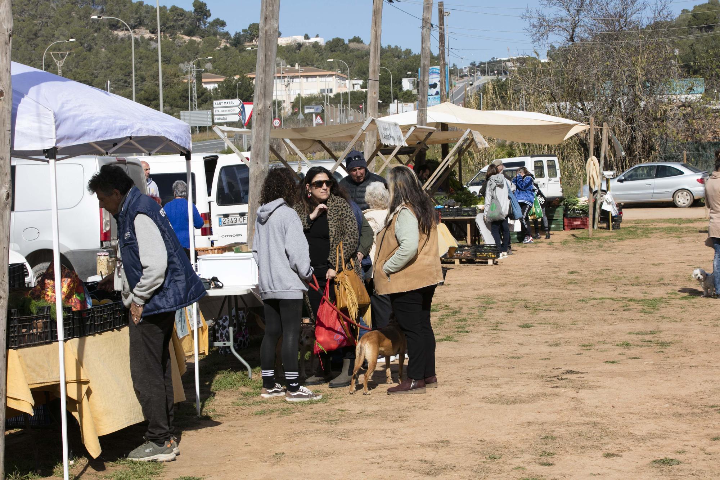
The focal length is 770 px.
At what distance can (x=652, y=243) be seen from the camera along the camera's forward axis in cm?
1756

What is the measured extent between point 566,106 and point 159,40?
59.7 feet

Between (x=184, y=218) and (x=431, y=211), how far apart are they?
4074mm

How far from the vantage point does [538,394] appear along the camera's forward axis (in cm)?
630

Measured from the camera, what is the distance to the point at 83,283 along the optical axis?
209 inches

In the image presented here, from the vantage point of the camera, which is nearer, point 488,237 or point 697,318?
point 697,318

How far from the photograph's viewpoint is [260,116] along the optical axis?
28.9 feet

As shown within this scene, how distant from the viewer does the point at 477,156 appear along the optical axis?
34188mm

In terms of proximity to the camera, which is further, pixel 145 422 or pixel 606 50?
pixel 606 50

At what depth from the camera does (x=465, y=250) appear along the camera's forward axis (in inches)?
608

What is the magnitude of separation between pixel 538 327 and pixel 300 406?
4065 mm

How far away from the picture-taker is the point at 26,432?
18.7 feet

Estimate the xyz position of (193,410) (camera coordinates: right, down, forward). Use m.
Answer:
(-1.36, 1.39, 6.28)

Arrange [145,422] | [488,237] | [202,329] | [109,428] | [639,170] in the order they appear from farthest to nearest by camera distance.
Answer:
[639,170] → [488,237] → [202,329] → [145,422] → [109,428]

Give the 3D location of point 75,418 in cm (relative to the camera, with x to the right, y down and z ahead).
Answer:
(-194, 122, 525)

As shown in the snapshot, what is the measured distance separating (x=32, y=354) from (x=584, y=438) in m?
3.53

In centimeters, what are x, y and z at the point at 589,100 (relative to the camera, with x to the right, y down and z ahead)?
(1025, -623, 3450)

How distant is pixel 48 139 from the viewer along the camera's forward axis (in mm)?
4371

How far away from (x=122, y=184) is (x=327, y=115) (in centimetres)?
2401

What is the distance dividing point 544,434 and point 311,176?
281 centimetres

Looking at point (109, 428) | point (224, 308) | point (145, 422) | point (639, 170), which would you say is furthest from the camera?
point (639, 170)

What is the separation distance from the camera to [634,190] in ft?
88.9

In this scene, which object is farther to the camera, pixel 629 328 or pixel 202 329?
pixel 629 328
